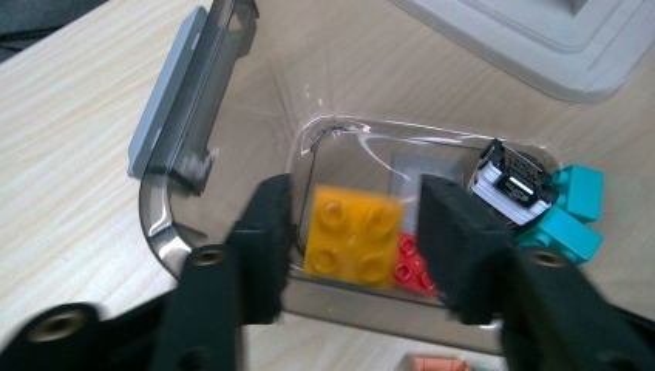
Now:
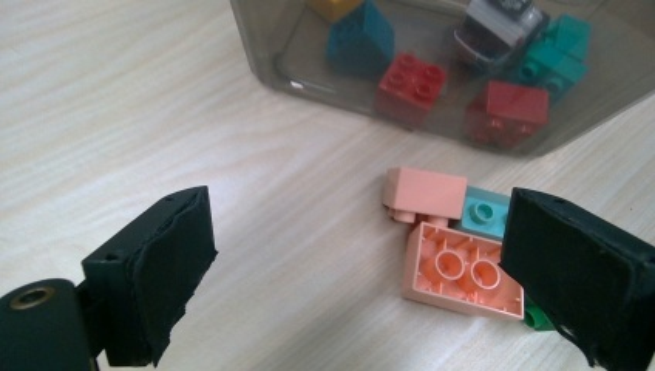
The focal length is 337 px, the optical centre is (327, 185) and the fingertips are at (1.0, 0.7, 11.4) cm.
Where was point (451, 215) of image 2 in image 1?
out of view
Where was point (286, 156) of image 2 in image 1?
[319, 346]
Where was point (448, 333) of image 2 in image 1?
out of view
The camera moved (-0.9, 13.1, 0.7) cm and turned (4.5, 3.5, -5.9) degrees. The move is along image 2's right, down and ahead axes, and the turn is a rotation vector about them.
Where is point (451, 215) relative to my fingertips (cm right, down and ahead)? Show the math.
In image 1: out of view, so can't triangulate
Depth by eye ≈ 15.3 cm
Right of the camera = (x - centre x) * depth / focal length = (451 - 327) * 15.3 / 337 = 5.6 cm
Down from the camera = (y - centre y) * depth / focal length = (215 - 185) * 15.3 / 337 = 1.4 cm
Offset = (right, down, depth) - fingertips = (5.6, 1.4, 15.3) - (1.0, 0.7, 11.4) = (4.6, 0.7, 3.9) cm
Between the fingers? no
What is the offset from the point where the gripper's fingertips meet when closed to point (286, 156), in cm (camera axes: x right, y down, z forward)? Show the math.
In image 1: (319, 346)
Lens distortion: small
Without the rotation = (319, 346) rotated by (-4.5, -3.5, 5.9) degrees = (279, 378)
Disparity in y = 378 - 156 = 222 px
Pixels from centre = 378 - 185 = 193 px
Depth = (focal length * move down - pixels from centre * move ahead) / disparity = (337 * 13.1 - 193 * 0.7) / 222 = (4414.7 - 135.1) / 222 = 4279.6 / 222 = 19.3 cm
Right of the camera = (x - centre x) * depth / focal length = (286 - 327) * 19.3 / 337 = -2.3 cm
Down from the camera = (y - centre y) * depth / focal length = (156 - 185) * 19.3 / 337 = -1.7 cm
Offset = (right, down, depth) - fingertips = (-2.3, -1.7, 19.3) - (1.0, 0.7, 11.4) = (-3.3, -2.4, 7.9) cm
Between the fingers? no
